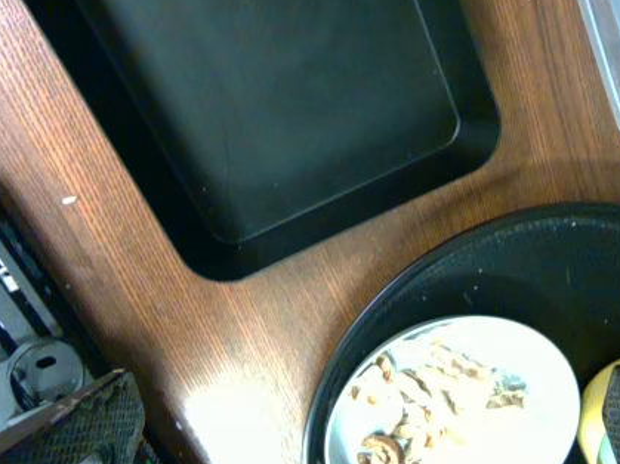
Query: Determine the left-right offset of the black tray at pixel (x=278, y=76) from the fingertips. Report lengths in inches. A rough figure will do.
Result: 2 inches to the left, more or less.
Query: Is the black tray at pixel (x=278, y=76) still farther away than 20 inches along the line the tool tip is pointing? Write 1 for yes and 0 for no.
Result: 0
Query: How far is the black tray at pixel (x=278, y=76) displaced vertically from the end effector's aim, in the end effector frame in inches? A rough figure will do.
Result: Should be 1 inch up.
